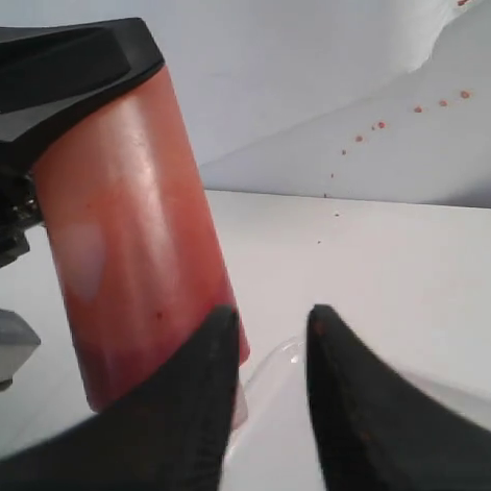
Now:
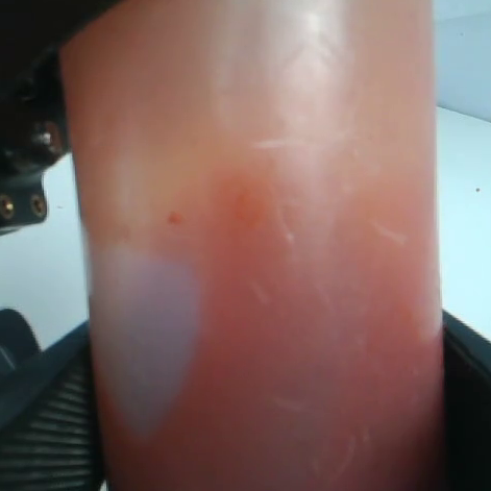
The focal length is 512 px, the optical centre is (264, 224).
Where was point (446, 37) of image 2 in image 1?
[271, 146]
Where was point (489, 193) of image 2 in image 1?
[324, 244]
